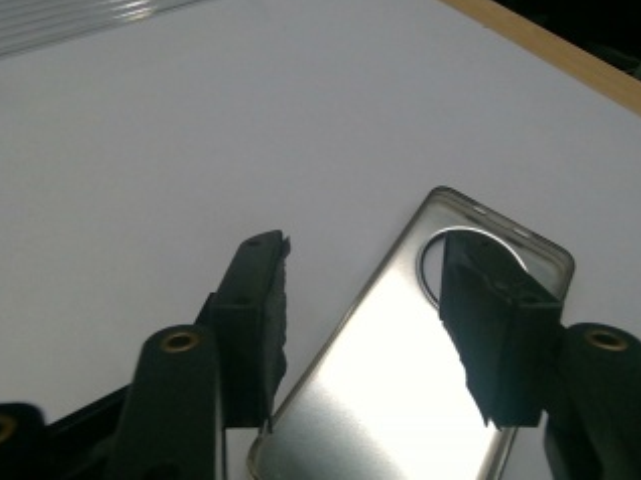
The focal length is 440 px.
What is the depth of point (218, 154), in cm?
24.0
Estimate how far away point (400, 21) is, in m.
0.35
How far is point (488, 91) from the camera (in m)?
0.31
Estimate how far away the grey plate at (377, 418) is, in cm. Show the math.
Actual span ≈ 8.1 cm
Edge pixels: (345, 318), (513, 436)
Apparent span = √((513 − 345)² + (436 − 318)²) = 205 px
Distance from the camera = focal length × actual span / apparent span = 440 × 8.1 / 205 = 17.4 cm
